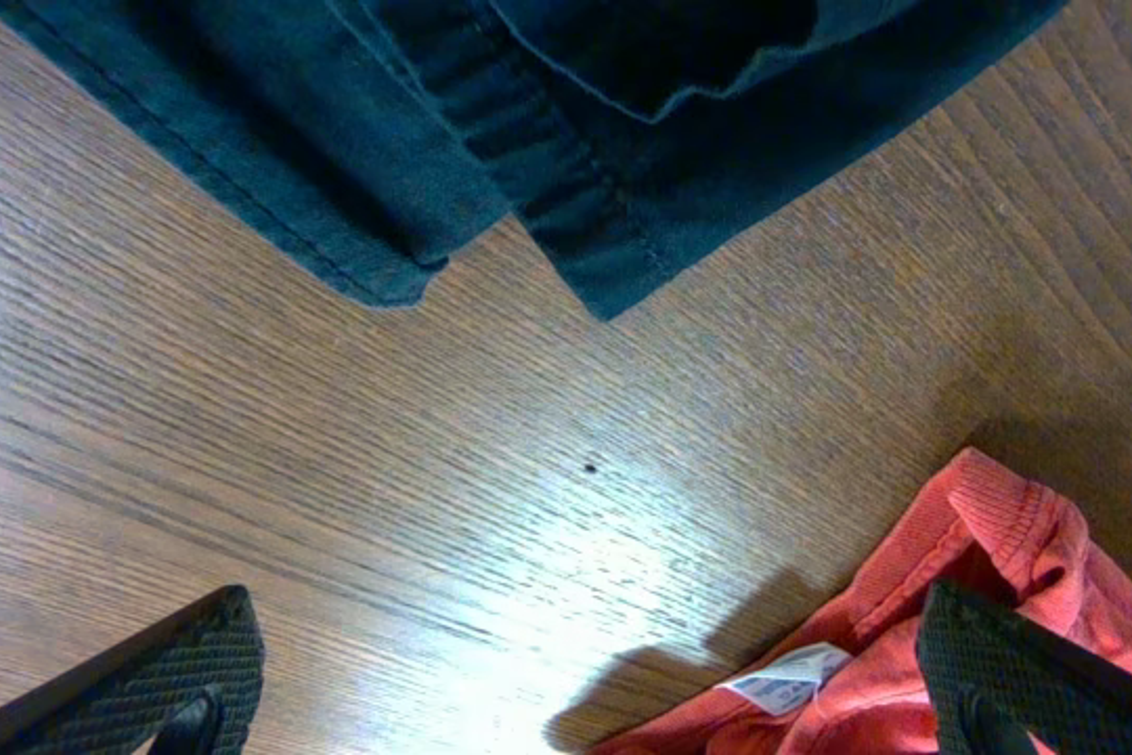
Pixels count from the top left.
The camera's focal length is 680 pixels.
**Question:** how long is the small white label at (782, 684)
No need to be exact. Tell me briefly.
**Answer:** Estimated 34 millimeters.

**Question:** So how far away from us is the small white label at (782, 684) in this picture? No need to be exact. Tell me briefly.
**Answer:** Roughly 203 millimeters from the viewpoint.

